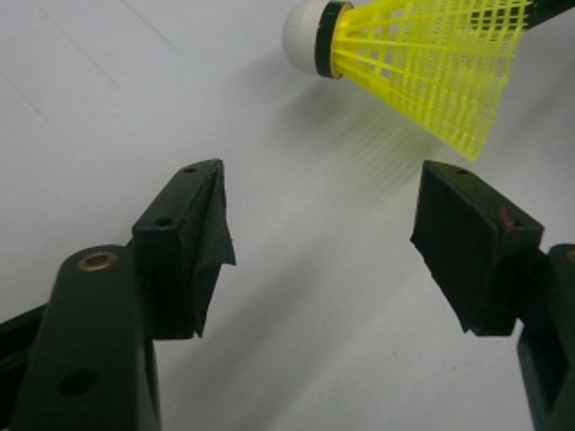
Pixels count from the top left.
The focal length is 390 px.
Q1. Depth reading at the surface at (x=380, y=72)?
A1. 135 millimetres

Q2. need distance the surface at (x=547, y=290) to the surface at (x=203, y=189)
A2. 73 millimetres

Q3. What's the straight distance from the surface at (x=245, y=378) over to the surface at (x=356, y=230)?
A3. 69 millimetres

